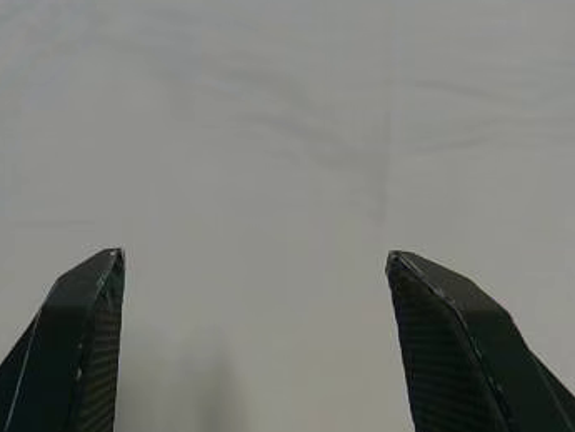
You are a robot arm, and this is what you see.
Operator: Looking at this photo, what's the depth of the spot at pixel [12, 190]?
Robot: 36.6 cm
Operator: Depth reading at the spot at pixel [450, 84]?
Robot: 42.4 cm
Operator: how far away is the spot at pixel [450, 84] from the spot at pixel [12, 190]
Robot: 26.7 cm
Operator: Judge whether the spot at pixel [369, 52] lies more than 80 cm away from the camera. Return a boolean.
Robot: False
